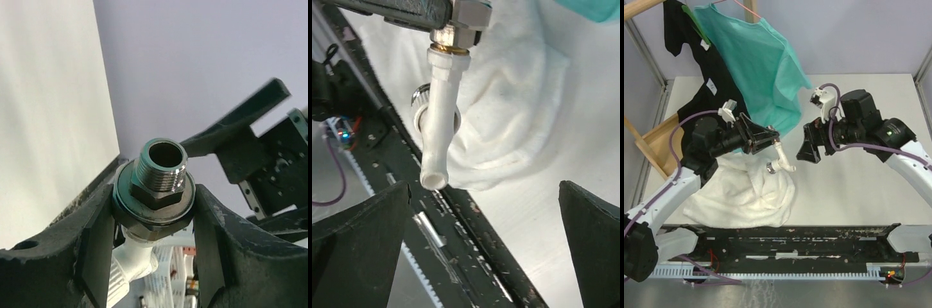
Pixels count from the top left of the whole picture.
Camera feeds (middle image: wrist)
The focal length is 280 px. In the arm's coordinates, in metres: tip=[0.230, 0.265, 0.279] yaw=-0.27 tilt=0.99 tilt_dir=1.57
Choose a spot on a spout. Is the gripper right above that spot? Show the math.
Spout: pixel (440, 128)
Where the gripper would land: (557, 175)
Error right in the picture ≈ -0.040 m
Error up in the picture ≈ 0.037 m
Picture right, in the arm's axes = (cos(yaw), sin(yaw)) = (cos(-0.27), sin(-0.27)) = (0.964, -0.267)
Picture up, in the arm's axes = (-sin(yaw), cos(yaw)) = (0.267, 0.964)
Move = error right × picture right + error up × picture up = -0.040 × (0.964, -0.267) + 0.037 × (0.267, 0.964) = (-0.029, 0.046) m
Target = tip + move = (0.230, 0.265) + (-0.029, 0.046) = (0.201, 0.311) m
Distance to move = √((-0.029)² + 0.046²) = 0.054 m
Lined up (within 0.02 m)? 0.054 ≥ 0.02, so no
